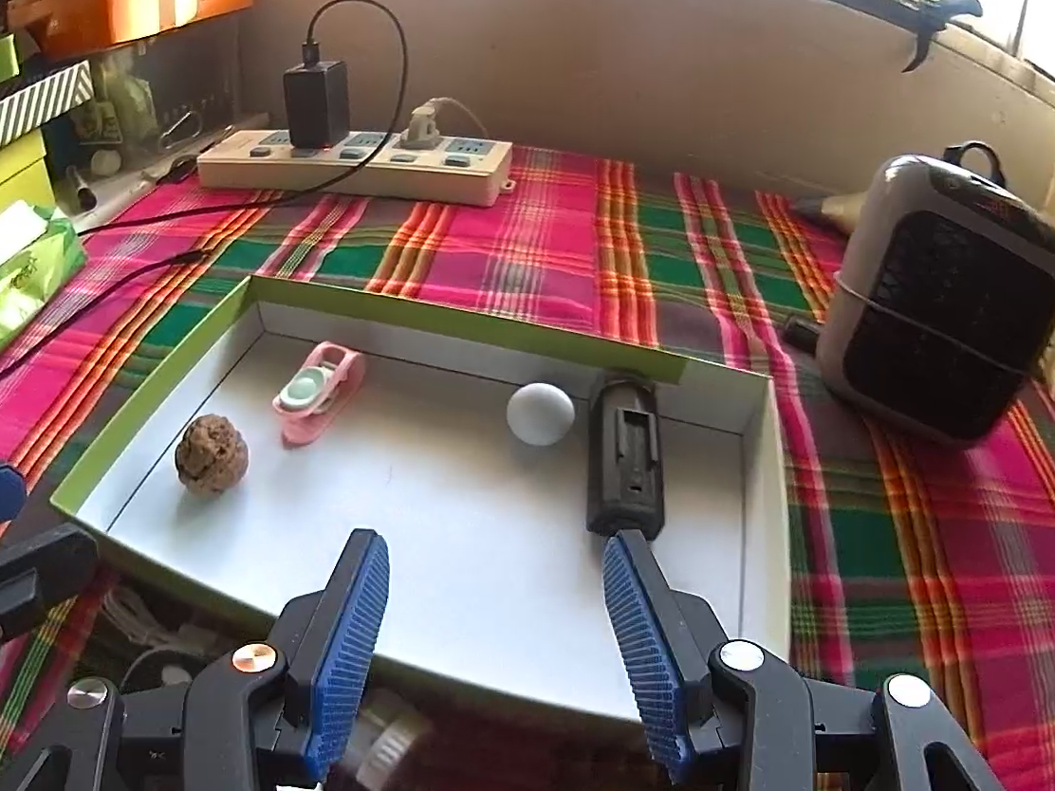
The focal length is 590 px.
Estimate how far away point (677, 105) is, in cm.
46.6
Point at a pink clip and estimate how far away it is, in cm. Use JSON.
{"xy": [315, 387], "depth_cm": 22.1}
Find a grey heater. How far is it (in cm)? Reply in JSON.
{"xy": [942, 312], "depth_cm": 20.0}
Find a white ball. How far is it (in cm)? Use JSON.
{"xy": [541, 413], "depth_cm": 22.1}
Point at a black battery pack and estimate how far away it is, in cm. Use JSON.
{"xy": [623, 459], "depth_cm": 20.2}
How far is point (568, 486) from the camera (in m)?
0.218
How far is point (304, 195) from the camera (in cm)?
39.4
